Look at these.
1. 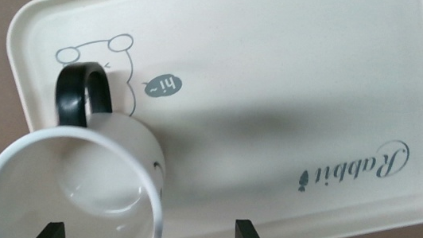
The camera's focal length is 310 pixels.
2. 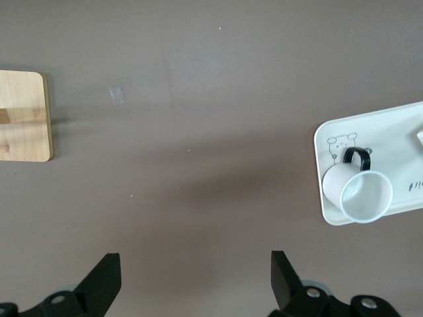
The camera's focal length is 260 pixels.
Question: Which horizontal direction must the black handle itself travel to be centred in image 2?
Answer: left

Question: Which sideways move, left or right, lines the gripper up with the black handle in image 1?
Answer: left

